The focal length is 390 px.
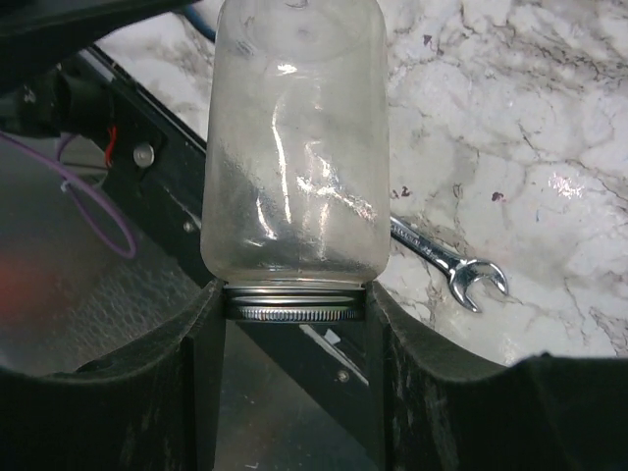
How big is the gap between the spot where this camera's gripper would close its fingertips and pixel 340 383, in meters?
0.289

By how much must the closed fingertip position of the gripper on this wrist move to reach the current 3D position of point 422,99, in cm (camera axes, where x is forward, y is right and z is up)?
(19.7, 10.1, 14.5)

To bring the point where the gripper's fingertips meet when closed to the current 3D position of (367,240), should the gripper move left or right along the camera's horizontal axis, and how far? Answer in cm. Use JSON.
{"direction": "right", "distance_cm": 2.4}

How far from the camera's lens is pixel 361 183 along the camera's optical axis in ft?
0.455

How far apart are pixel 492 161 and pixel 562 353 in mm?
178

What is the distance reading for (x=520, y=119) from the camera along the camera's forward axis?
321mm

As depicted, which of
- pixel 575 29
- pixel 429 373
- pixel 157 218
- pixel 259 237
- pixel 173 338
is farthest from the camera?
pixel 157 218

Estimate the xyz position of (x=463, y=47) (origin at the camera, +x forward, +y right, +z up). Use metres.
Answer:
(0.330, 0.127, 0.165)

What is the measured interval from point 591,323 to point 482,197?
0.454 ft

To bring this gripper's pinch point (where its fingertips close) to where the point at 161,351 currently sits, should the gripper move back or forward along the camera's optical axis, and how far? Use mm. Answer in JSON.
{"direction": "back", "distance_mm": 68}

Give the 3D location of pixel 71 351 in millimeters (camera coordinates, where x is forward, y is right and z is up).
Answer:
(544, -352, -162)

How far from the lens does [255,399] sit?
443mm

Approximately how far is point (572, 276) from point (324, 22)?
304 millimetres

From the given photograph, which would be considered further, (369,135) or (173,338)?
(369,135)

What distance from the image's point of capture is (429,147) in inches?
13.74

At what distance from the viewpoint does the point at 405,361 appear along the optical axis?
0.076 metres

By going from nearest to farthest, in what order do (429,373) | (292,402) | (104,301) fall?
(429,373), (292,402), (104,301)

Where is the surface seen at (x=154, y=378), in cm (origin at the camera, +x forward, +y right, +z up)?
(6.7, -2.8, -2.4)

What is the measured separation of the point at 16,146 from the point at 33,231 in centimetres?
12.0

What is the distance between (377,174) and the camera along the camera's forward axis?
142 mm

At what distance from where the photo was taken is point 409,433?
0.067m

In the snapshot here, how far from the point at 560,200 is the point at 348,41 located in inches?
10.51

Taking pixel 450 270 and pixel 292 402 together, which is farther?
pixel 292 402

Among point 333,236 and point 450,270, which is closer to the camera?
point 333,236

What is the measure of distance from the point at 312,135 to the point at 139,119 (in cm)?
39.0

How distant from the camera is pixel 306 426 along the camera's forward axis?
424 mm

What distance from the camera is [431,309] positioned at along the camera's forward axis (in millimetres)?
366
